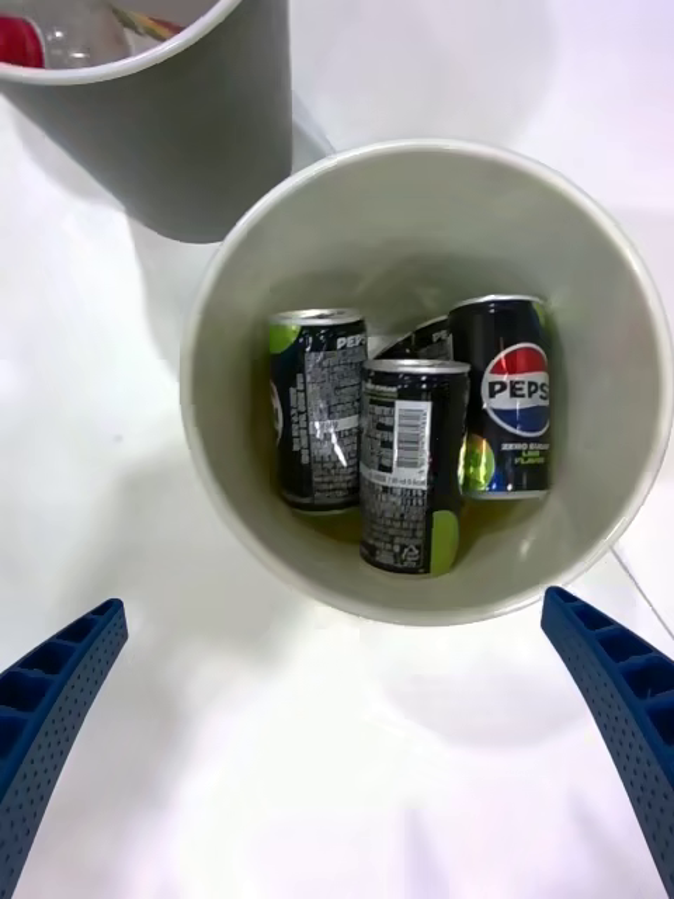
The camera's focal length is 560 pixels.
Q: Is the can @ (413, 426) small enough across to fit a 9.5 cm opening? Return JSON.
A: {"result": true}
Q: Need depth of the can @ (413, 426) from the camera. Report lengths in centimeters. Return JSON.
A: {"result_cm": 25.4}
Q: What does the can @ (413, 426) measure lengthwise? Report lengths in centimeters. Return JSON.
A: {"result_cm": 10.1}
